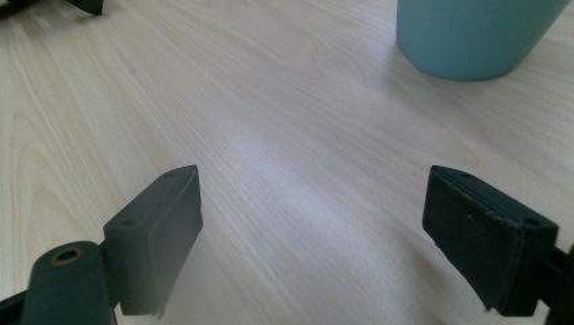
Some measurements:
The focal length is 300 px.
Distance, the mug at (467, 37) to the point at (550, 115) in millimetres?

55

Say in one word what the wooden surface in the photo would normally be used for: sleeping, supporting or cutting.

Supporting

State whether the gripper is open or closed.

It's open.

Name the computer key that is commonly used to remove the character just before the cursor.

The Backspace key

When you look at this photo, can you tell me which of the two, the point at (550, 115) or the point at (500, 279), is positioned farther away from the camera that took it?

point at (550, 115)

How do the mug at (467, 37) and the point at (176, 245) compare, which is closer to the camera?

point at (176, 245)

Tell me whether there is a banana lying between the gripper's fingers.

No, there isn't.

